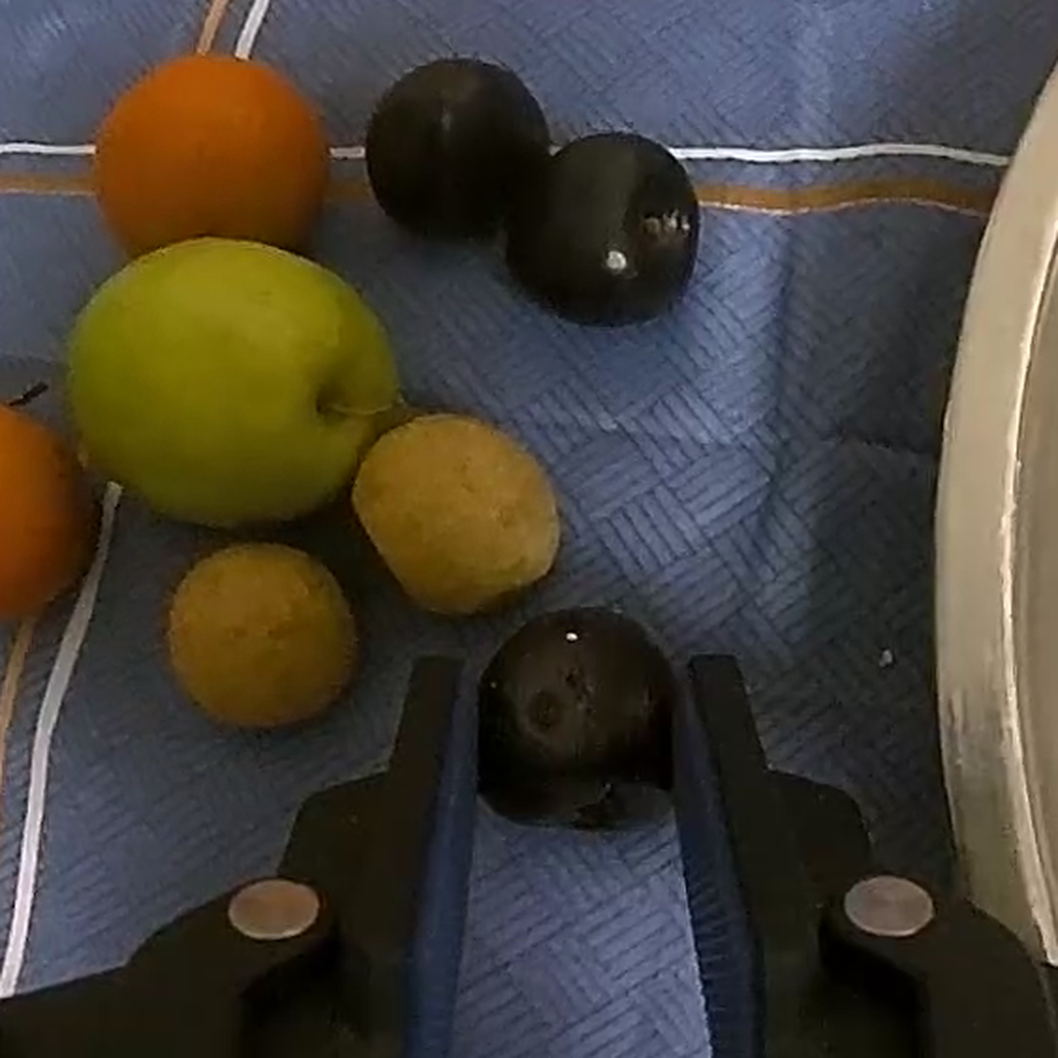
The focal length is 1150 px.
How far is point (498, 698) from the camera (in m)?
0.124
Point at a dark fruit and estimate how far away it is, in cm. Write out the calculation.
Pixel: (455, 134)
Endpoints: (402, 227), (499, 66)
Span in pixels = √((499 - 402)² + (227 - 66)²) = 188 px
Physical span ≈ 2.7 cm
Distance from the camera = focal length × physical span / span in pixels = 1150 × 2.7 / 188 = 16.5 cm
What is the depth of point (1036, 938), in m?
0.092
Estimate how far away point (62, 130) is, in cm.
20.4
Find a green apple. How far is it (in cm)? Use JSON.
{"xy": [226, 380], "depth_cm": 13.7}
